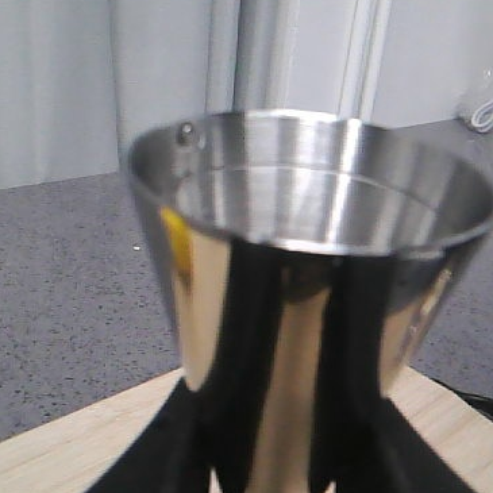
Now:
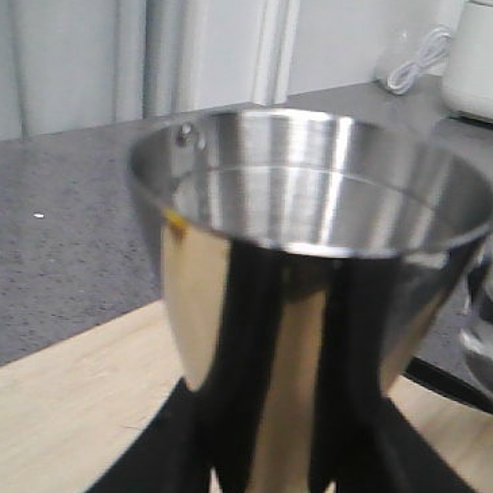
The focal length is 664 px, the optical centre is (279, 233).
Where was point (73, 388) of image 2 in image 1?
hidden
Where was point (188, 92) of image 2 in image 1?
hidden
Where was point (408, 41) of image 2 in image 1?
[492, 79]
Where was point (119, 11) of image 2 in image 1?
[213, 52]
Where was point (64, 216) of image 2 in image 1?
hidden
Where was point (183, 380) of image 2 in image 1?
on the gripper
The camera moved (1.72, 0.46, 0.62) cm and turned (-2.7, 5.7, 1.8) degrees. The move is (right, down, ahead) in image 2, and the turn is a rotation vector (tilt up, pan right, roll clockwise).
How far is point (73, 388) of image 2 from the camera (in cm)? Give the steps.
Match in image 1: hidden, so can't triangulate
Depth by eye ≈ 29.3 cm
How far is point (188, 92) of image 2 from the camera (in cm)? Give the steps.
Match in image 1: hidden, so can't triangulate
Depth by eye ≈ 81.5 cm
